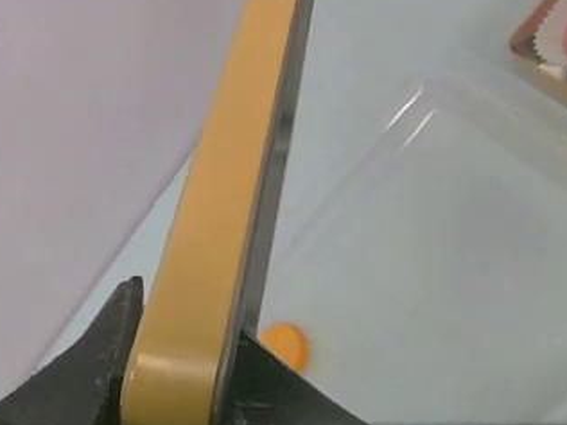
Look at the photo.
Q1. Estimate, in the real 3D scene, the distance from point 505,52 to point 11,119.
A1. 39.6 centimetres.

Q2. Estimate, in the real 3D scene, the distance from point 209,357 to point 325,282.
A2. 48.1 centimetres.

Q3. Estimate, in the real 3D scene, the distance from point 379,60 to point 51,343.
A3. 45.4 centimetres.

Q4. Which sits further from the lens, point 379,60 or point 209,357?
A4. Point 379,60.

